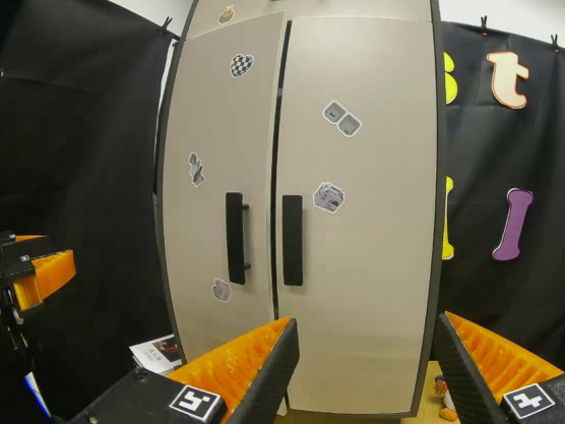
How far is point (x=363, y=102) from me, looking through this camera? 42.6 centimeters
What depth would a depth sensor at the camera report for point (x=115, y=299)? 99.6 centimeters
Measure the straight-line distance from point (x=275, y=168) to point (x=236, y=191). 8.1 centimeters
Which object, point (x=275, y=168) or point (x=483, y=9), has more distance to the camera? point (x=483, y=9)
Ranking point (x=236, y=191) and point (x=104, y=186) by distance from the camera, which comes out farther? point (x=104, y=186)
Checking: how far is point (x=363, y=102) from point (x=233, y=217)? 28.2 centimeters
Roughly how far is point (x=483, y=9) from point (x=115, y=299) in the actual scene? 182.9 centimeters
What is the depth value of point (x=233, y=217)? 50.8 centimeters
